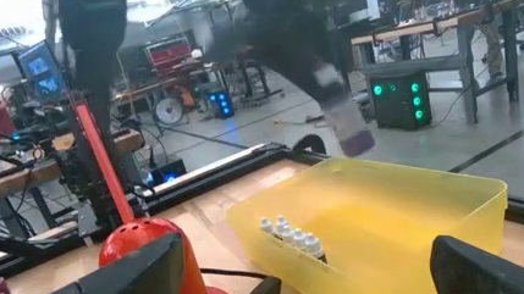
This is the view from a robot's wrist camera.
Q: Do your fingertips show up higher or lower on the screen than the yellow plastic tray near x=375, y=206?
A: In the photo, the fingertips appear lower than the yellow plastic tray near x=375, y=206.
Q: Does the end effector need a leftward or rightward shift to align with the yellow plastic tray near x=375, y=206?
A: Hmm, right.
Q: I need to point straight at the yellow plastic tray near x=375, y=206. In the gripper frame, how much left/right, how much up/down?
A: Move 12.1 cm to the right and 13.8 cm down.
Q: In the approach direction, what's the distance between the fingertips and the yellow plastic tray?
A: Approx. 38.0 cm.
